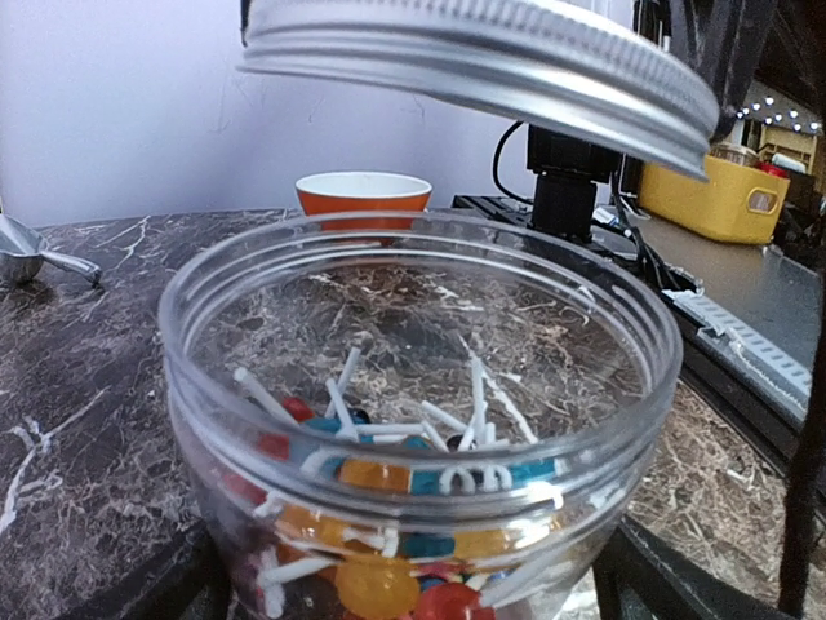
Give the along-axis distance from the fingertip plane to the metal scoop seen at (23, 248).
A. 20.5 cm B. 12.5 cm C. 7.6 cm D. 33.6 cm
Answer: A
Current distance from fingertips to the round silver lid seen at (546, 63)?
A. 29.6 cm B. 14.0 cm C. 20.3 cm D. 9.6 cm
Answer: D
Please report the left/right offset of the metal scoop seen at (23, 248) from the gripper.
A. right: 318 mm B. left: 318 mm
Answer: B
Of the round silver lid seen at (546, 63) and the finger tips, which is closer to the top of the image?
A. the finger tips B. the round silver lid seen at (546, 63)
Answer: B
